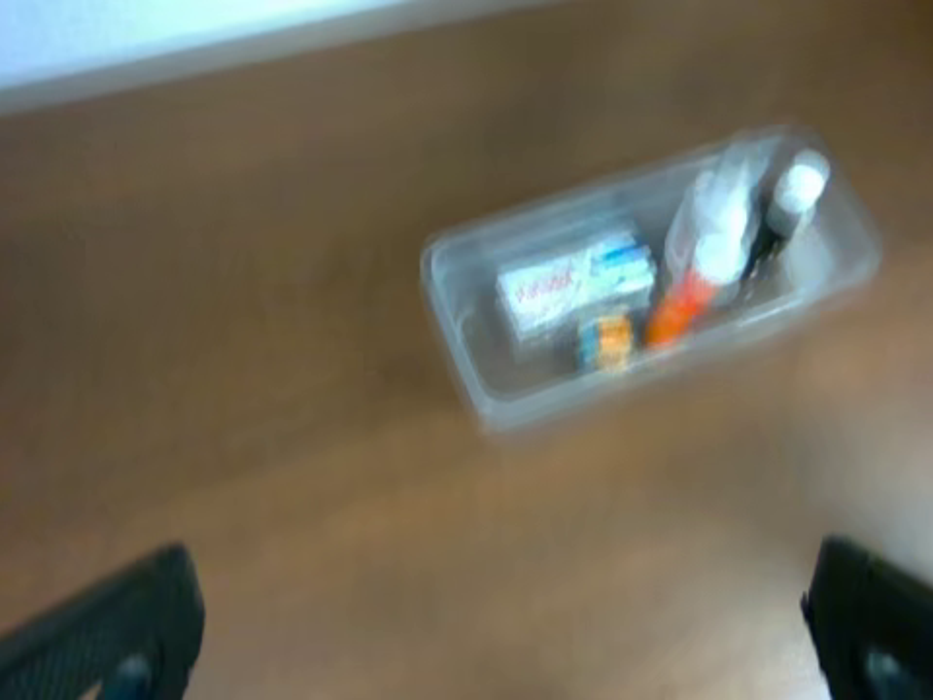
the container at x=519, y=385 forward separation from the jaw tips along the gripper's axis	15.0 in
left/right shift for the container	right by 0.3 in
